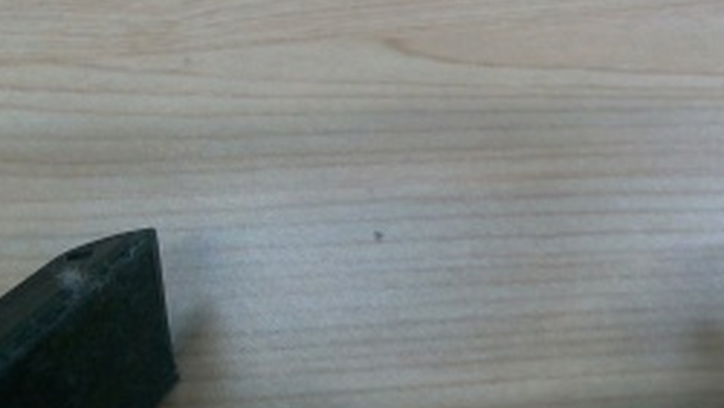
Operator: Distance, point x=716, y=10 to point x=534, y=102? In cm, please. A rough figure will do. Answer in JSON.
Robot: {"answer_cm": 4}
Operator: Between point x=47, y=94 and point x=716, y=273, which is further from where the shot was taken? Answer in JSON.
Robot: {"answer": "point x=47, y=94"}
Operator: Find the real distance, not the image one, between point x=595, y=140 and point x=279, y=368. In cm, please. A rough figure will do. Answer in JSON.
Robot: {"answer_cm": 7}
